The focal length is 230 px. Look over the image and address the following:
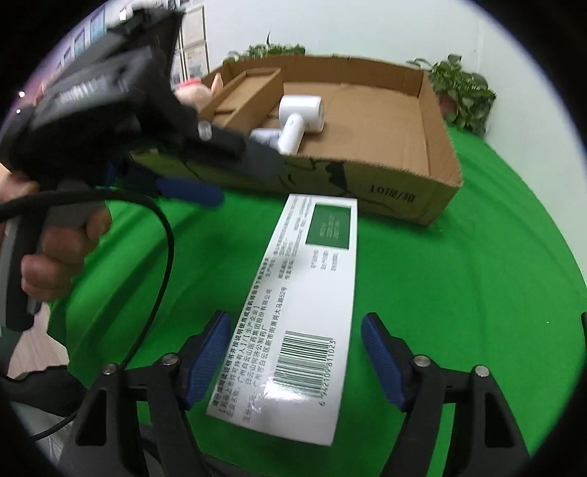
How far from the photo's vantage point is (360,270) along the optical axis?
17.3 cm

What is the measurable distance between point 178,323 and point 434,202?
0.231 metres

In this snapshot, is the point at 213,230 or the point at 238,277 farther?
the point at 213,230

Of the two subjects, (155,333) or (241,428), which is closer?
(241,428)

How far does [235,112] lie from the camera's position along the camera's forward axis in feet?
0.758

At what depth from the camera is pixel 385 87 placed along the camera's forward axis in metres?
0.338

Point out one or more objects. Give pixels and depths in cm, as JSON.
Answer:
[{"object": "barcode", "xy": [303, 364], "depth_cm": 9.5}, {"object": "pink plush pig", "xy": [194, 95], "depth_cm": 24.1}]

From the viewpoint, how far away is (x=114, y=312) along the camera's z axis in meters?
0.142

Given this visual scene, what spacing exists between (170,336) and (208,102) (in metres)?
0.314

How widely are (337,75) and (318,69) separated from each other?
41mm

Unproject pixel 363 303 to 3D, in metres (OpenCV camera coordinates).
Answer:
(0.048, 0.037, 0.154)

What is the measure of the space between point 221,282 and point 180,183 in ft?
0.281

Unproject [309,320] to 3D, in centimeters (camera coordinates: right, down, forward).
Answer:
(0.7, 3.4, 10.9)

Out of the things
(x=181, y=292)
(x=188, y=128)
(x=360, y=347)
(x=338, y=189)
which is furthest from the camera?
(x=338, y=189)

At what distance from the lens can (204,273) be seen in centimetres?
17.2

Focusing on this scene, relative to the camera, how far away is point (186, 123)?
63mm

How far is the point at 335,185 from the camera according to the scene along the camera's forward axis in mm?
199

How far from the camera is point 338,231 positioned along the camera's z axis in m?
0.148
